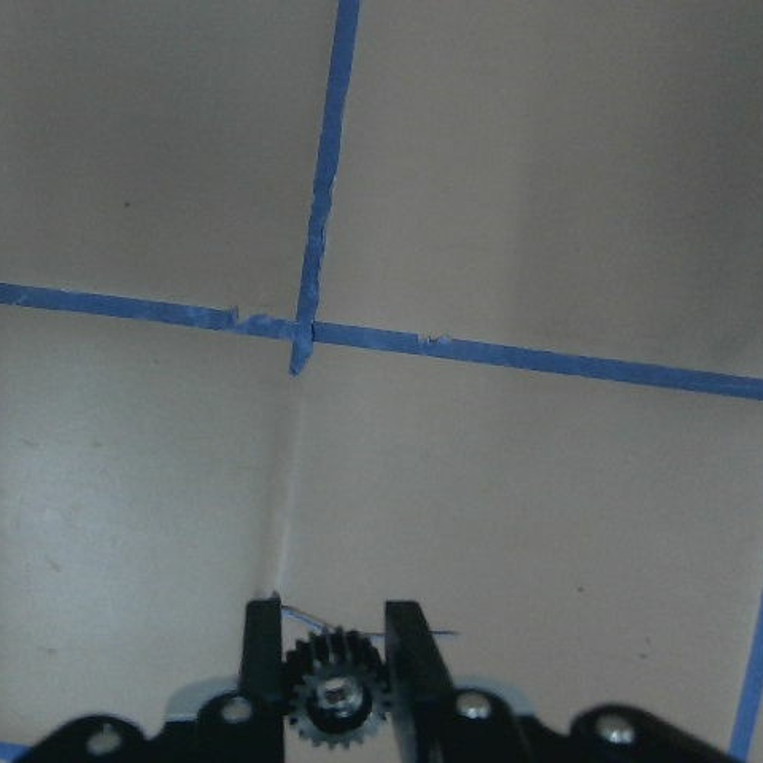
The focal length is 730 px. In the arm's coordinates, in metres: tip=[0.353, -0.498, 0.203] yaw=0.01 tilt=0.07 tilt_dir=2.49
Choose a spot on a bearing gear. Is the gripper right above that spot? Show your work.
Bearing gear: at (328, 697)
Going straight down, the gripper lands at: (334, 652)
Offset right in the image ≈ -0.001 m
Offset up in the image ≈ -0.006 m
Image right, in the arm's axes = (cos(yaw), sin(yaw)) = (cos(0.01), sin(0.01)) = (1.000, 0.010)
Image up, in the arm's axes = (-sin(yaw), cos(yaw)) = (-0.010, 1.000)
Move = offset right × image right + offset up × image up = -0.001 × (1.000, 0.010) + (-0.006) × (-0.010, 1.000) = (-0.001, -0.006) m
New position = tip + move = (0.353, -0.498) + (-0.001, -0.006) = (0.352, -0.504) m
Length of the move = √((-0.001)² + (-0.006)²) = 0.006 m
Lined up (within 0.02 m)? 0.006 < 0.02, so yes
